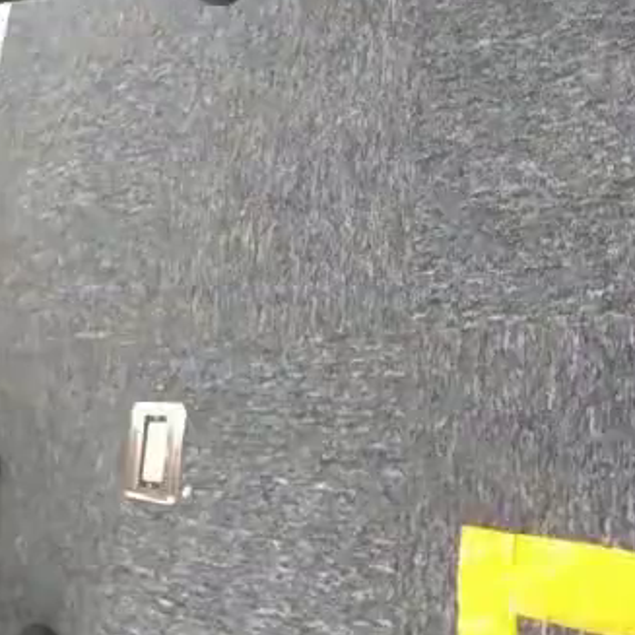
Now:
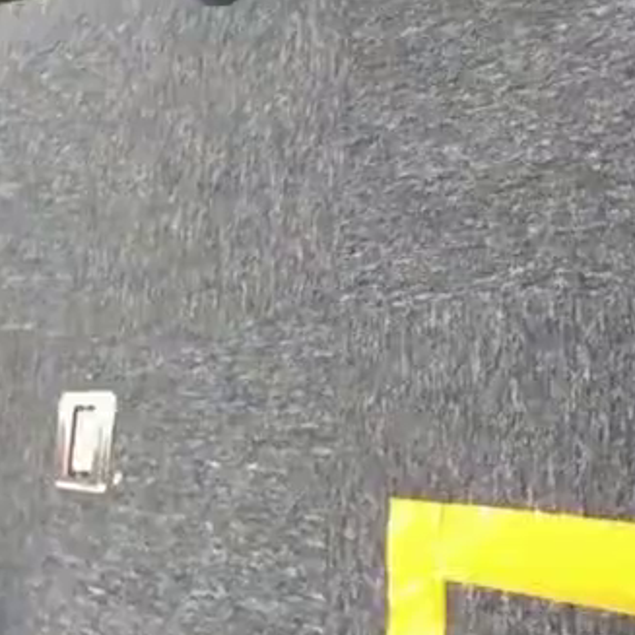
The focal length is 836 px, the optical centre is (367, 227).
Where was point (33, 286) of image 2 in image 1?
[108, 295]
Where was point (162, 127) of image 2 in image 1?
[233, 140]
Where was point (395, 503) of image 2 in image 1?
[466, 532]
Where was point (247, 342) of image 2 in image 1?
[316, 359]
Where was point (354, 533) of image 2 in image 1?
[423, 559]
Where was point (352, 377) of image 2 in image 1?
[422, 399]
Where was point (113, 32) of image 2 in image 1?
[187, 43]
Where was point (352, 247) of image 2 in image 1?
[424, 265]
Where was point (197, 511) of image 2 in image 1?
[264, 528]
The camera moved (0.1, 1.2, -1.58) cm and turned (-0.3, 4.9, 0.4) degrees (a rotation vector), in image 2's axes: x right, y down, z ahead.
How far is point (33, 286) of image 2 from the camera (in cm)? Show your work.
In image 1: (108, 295)
Lens distortion: small
With the camera's turn undone = (108, 295) rotated by (0.3, -4.9, -0.4) degrees = (28, 295)
Disparity in y = 295 − 286 = 9 px, too small to triangulate
Estimated depth ≈ 110.6 cm
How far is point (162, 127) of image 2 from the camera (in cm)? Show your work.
In image 1: (233, 140)
Lens distortion: small
With the camera's turn undone = (233, 140) rotated by (0.3, -4.9, -0.4) degrees = (158, 135)
Disparity in y = 135 − 127 = 8 px, too small to triangulate
Estimated depth ≈ 100.3 cm
